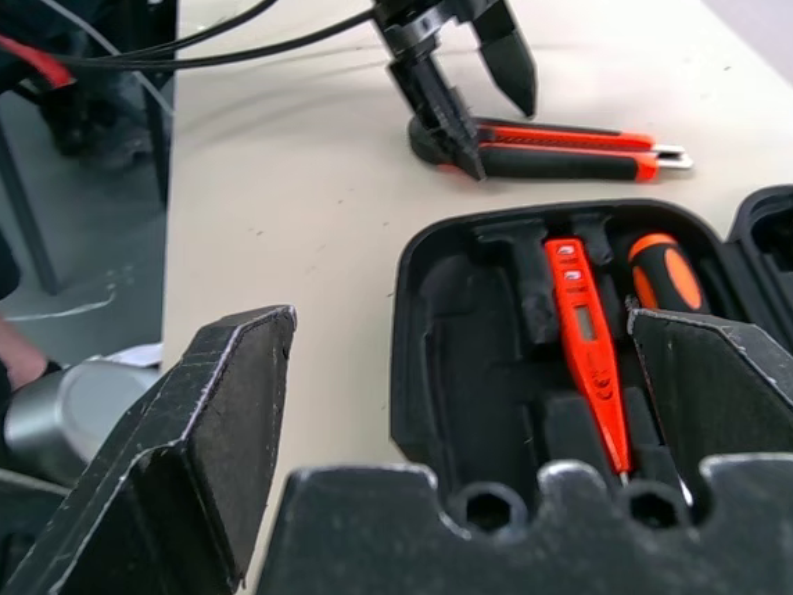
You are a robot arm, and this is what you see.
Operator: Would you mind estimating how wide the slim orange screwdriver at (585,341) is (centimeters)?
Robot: 1.9 centimeters
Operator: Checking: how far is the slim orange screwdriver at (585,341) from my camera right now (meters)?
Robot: 0.218 meters
